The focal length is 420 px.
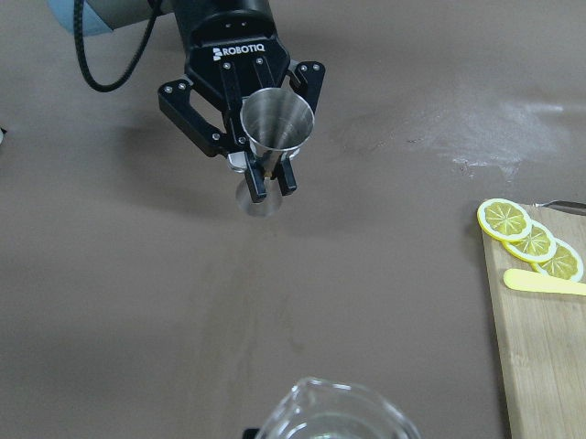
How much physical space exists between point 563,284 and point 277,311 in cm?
29.1

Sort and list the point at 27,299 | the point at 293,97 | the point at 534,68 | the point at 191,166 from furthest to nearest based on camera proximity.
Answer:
1. the point at 534,68
2. the point at 191,166
3. the point at 27,299
4. the point at 293,97

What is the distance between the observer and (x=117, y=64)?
579 millimetres

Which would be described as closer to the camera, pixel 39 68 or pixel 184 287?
pixel 184 287

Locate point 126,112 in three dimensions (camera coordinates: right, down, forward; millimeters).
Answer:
(-211, -133, 534)

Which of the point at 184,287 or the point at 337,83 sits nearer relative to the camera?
the point at 184,287

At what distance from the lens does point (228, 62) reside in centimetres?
30.4

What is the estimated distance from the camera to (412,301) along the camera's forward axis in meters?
0.433

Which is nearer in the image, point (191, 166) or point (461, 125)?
point (191, 166)

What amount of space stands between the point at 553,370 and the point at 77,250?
473 millimetres

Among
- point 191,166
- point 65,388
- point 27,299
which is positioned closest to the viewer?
point 65,388

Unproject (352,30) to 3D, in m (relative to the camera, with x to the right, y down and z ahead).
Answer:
(0.093, -0.300, 0.676)

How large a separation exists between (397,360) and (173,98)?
30.2cm

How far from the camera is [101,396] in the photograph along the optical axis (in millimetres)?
358

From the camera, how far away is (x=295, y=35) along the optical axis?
655 mm

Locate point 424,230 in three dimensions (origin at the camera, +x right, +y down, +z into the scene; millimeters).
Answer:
(148, 14, 482)

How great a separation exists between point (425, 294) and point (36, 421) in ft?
1.210

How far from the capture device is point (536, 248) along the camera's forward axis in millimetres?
452

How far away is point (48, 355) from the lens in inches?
14.63

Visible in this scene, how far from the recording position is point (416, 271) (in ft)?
1.483

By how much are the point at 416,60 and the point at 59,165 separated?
517 mm

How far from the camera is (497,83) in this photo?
0.639 meters

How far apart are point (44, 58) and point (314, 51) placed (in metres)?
0.376
